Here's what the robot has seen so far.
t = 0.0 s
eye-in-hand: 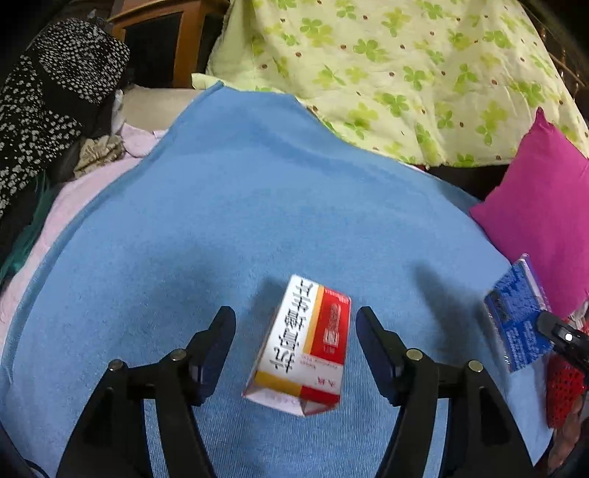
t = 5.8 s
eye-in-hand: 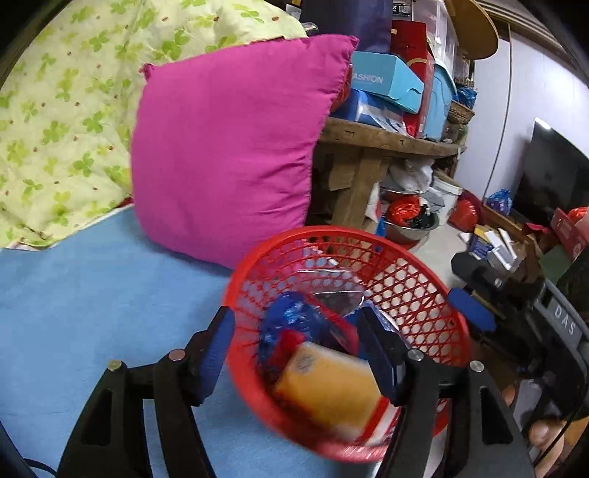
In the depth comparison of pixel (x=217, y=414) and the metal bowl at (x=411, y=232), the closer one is pixel (x=217, y=414).
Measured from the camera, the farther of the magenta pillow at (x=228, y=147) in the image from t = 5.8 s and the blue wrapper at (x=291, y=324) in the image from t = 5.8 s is the magenta pillow.
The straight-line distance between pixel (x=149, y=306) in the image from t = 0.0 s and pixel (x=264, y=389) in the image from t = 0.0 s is 12cm.
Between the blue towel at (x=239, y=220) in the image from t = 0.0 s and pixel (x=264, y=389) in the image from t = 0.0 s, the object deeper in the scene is the blue towel at (x=239, y=220) in the image from t = 0.0 s.
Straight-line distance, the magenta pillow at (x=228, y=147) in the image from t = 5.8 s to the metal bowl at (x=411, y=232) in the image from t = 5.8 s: 116cm.
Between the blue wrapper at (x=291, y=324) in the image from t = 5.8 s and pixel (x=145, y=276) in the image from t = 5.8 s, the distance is 29cm.
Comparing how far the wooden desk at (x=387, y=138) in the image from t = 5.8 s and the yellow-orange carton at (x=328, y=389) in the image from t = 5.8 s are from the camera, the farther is the wooden desk.
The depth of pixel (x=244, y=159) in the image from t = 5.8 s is 24cm.
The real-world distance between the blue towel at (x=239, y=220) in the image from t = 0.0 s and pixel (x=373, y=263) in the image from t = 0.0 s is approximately 15cm.
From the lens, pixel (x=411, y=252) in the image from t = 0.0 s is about 26cm away.
